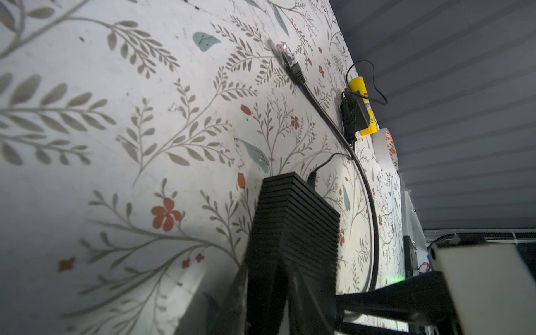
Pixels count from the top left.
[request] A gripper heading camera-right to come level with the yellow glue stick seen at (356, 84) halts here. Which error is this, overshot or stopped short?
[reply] stopped short
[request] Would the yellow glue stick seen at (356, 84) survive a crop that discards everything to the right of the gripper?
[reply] no
